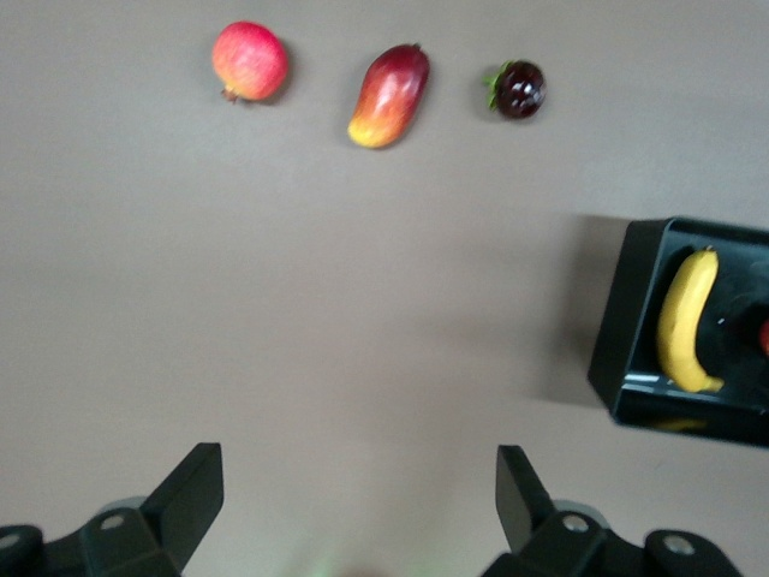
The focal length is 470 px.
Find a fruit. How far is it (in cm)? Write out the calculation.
Location: (520, 89)
Endpoints: (497, 76), (541, 105)
Span in pixels = √((541 - 497)² + (105 - 76)²) = 53 px
Real span ≈ 5.8 cm
Depth = focal length × real span / span in pixels = 470 × 5.8 / 53 = 51.4 cm
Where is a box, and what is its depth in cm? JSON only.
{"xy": [617, 323], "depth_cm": 56.1}
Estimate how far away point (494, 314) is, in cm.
61.2
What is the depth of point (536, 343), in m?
0.619
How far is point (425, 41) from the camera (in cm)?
54.4
